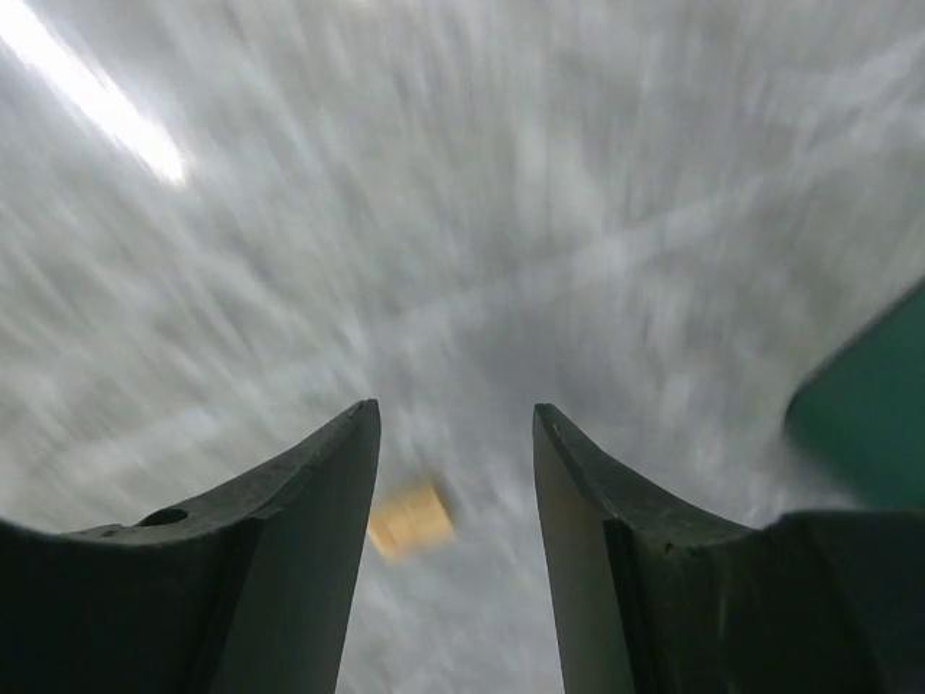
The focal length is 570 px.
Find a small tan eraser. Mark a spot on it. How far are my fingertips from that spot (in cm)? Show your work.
Where the fingertips would meet: at (453, 414), depth ≈ 14.9 cm
Small tan eraser: at (409, 524), depth ≈ 23.2 cm
Forward = object depth − fingertip depth = 23.2 − 14.9 = 8.3 cm
Right of the fingertips ≈ -2.1 cm
Down from the fingertips ≈ 5.5 cm
Total distance = √(forward² + right² + down²) = √(8.3² + (-2.1)² + 5.5²) = 10.2 cm
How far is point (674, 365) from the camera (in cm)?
23.5
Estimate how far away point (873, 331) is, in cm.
23.8
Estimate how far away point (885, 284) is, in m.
0.235
